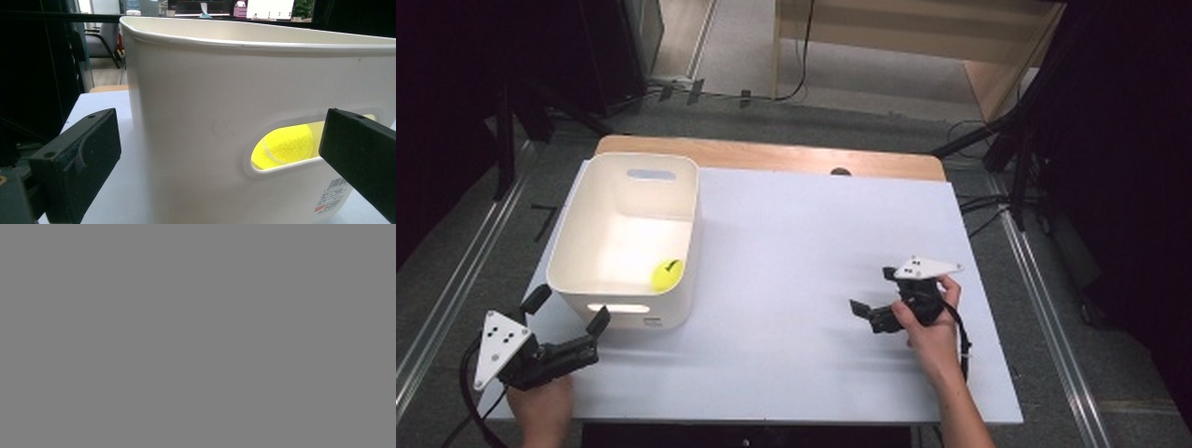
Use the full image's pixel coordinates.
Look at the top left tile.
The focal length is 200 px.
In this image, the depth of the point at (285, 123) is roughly 8.8 cm.
